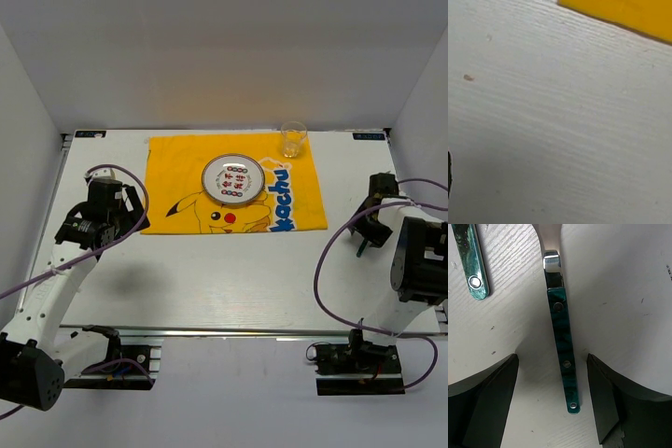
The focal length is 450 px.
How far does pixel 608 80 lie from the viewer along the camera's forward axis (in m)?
0.309

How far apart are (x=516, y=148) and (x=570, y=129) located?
3.9 centimetres

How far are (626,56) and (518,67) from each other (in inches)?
2.90

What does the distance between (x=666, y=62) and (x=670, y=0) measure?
4.2cm

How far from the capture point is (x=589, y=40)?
0.998 feet

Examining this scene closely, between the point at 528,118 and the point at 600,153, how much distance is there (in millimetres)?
55

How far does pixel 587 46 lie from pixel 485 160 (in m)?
0.103

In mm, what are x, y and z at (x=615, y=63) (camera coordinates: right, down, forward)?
(38, -33, 308)

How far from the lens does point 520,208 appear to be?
0.316 meters

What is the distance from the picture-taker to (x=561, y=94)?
30.7cm

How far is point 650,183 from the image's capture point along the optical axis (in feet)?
1.058

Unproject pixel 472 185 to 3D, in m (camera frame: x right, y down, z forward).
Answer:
(-0.059, 0.050, 0.311)

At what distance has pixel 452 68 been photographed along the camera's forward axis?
298mm

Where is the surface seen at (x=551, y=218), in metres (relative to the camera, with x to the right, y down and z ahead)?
(-0.005, 0.075, 0.319)

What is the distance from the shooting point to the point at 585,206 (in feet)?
1.050

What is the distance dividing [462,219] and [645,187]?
0.130m

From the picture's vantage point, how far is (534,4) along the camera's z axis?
0.297 metres

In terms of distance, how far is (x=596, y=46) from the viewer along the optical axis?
0.305 meters
